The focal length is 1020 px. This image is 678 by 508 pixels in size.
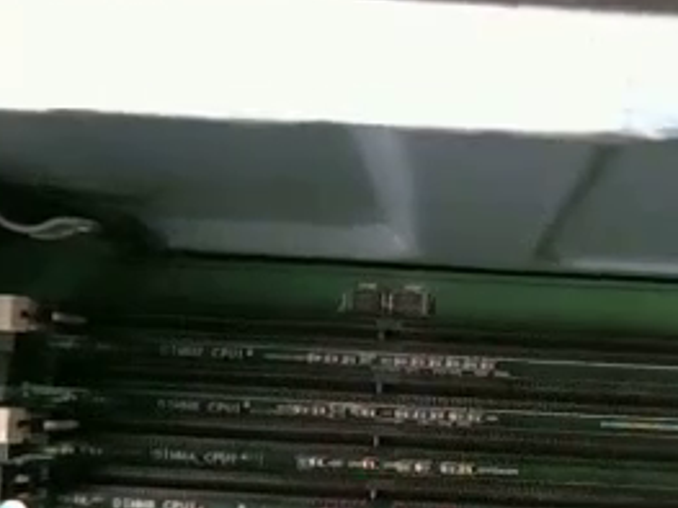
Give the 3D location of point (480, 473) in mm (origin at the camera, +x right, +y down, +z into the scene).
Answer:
(28, 43, 194)

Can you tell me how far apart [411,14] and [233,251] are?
152mm

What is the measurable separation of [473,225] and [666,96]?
0.104 m

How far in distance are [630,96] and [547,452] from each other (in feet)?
0.492

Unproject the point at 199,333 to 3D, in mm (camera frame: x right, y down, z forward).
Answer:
(-27, 16, 204)

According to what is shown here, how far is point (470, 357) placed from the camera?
0.197m

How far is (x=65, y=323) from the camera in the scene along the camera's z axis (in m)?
0.204

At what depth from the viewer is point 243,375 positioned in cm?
20.2

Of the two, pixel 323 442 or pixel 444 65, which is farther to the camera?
pixel 323 442

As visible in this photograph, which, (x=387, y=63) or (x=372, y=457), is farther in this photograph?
(x=372, y=457)

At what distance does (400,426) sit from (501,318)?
2.9 centimetres

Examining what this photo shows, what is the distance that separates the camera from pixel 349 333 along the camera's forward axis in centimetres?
20.0

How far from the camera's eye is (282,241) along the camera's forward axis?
190 mm

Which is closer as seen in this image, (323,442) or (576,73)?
(576,73)

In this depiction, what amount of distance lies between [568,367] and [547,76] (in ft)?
0.487

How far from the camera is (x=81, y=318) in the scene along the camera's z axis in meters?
0.206

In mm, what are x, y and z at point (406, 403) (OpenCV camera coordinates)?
(13, 29, 197)

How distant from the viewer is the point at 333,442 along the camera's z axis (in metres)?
0.198

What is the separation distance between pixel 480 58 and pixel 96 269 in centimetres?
16.5

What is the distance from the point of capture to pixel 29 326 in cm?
19.6

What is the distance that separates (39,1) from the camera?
5.6cm
